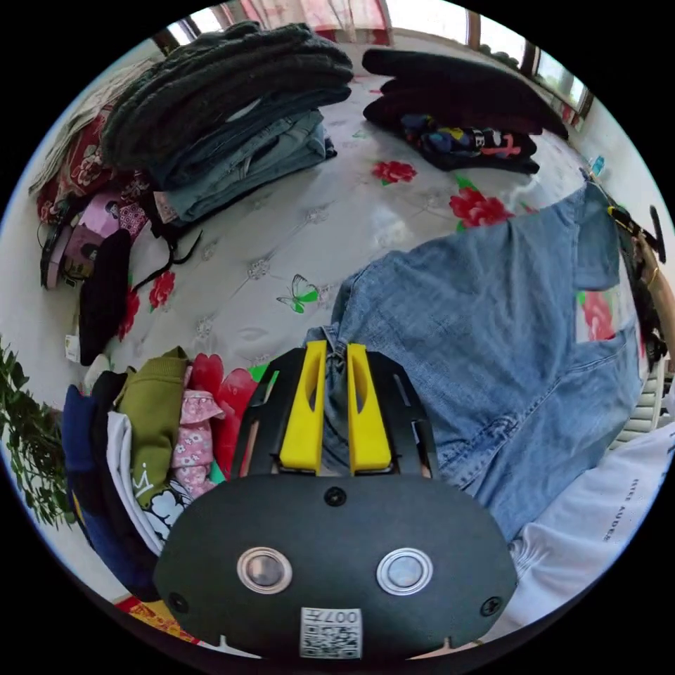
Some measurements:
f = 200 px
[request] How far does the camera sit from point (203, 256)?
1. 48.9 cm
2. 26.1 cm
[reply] 2
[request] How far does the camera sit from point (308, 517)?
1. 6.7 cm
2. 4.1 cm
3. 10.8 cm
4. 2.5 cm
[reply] 2
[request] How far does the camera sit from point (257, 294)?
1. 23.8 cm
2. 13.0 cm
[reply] 1
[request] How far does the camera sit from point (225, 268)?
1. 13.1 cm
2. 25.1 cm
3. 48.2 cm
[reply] 2
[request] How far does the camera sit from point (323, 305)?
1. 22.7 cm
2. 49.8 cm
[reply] 1
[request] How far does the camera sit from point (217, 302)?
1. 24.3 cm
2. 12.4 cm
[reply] 1
